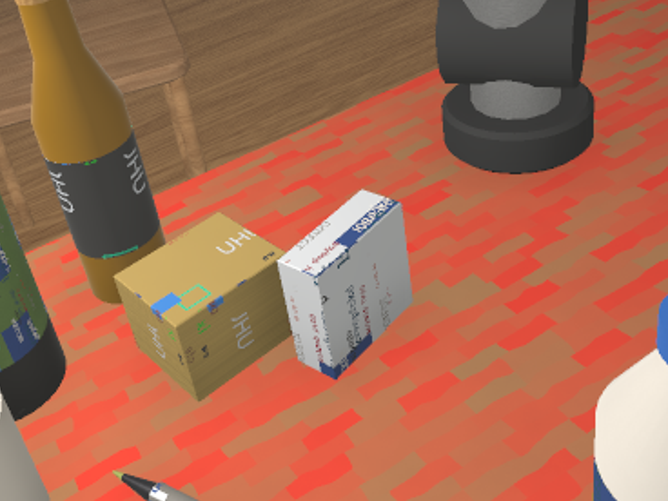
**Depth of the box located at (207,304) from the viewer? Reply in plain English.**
The camera is separated from the box located at (207,304) by 47.9 centimeters.

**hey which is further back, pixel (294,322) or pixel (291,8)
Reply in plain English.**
Ranking pixel (294,322) and pixel (291,8) by depth, the farther comes out as pixel (291,8).

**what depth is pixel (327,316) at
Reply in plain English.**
From the viewpoint of this photo, pixel (327,316) is 47.9 centimeters away.

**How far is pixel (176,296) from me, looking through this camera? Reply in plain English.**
From where the picture was taken, pixel (176,296) is about 48.7 centimeters away.

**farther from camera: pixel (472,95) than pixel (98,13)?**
No.

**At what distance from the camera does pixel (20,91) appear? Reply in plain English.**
Pixel (20,91) lies at roughly 132.8 centimeters from the camera.

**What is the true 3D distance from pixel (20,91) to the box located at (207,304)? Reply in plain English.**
The box located at (207,304) lies at a distance from pixel (20,91) of about 99.5 centimeters.

